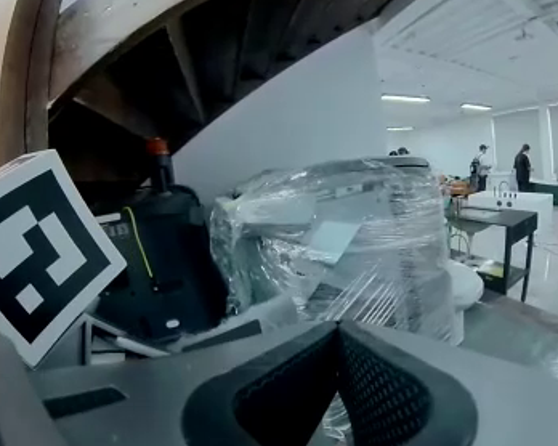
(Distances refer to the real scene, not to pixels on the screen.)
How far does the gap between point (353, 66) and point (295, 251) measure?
195.3 centimetres

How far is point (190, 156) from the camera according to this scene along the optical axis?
1597mm

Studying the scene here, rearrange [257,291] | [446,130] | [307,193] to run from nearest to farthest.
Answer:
[307,193] → [257,291] → [446,130]

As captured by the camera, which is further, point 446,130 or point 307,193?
point 446,130

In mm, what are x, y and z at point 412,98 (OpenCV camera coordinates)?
(2282, -2213, 3497)

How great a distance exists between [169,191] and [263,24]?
32.61 inches

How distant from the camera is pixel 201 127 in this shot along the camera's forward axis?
1.531 metres

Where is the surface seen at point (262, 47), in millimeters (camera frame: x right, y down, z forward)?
(-129, -914, 1116)

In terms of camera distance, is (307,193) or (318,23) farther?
(318,23)

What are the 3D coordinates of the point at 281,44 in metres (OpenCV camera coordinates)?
(-0.030, -0.943, 1.113)

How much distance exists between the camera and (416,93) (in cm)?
356.6

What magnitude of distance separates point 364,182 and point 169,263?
77.9 centimetres

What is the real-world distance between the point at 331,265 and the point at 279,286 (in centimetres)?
13.1

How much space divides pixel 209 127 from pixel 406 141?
4039mm

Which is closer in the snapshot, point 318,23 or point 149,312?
point 149,312

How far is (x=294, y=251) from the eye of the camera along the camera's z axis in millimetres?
531

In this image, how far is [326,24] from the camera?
4.144 feet

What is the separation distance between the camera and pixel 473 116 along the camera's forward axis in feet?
12.592

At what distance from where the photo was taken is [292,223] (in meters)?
0.509

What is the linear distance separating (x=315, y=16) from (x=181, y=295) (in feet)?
4.875

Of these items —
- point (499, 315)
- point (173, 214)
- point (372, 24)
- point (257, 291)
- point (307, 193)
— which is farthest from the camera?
point (372, 24)

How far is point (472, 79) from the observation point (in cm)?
286.8

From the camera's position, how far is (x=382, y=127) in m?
1.963
